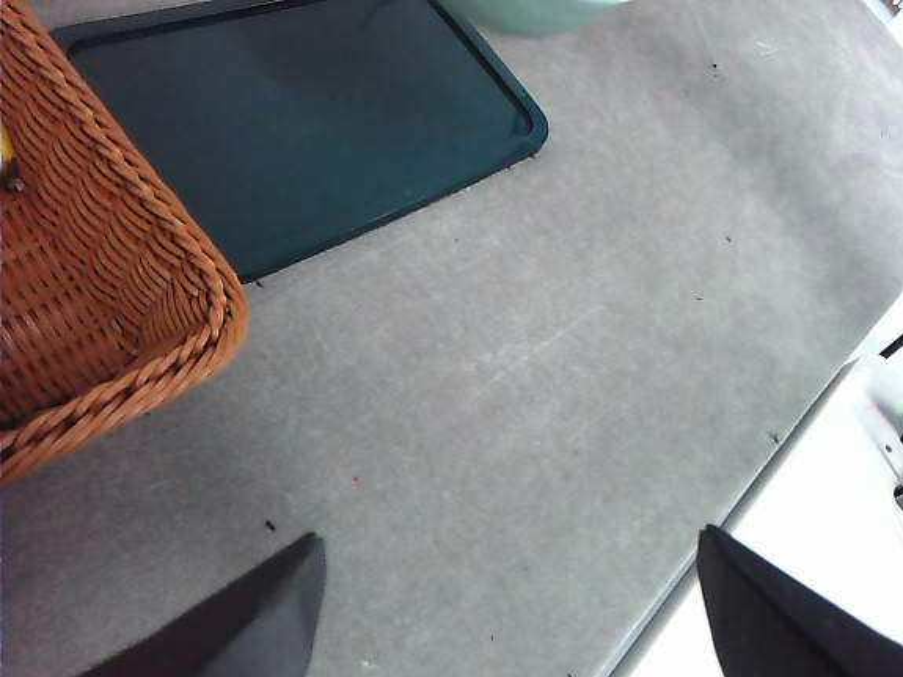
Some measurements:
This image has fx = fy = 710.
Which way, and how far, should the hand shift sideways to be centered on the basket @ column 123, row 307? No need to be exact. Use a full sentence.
The off-center distance of the basket from the gripper centerline is 0.17 m to the left.
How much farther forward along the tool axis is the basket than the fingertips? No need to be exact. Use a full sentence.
Measured along the approach axis, the fingertips are short of the basket by 0.19 m.
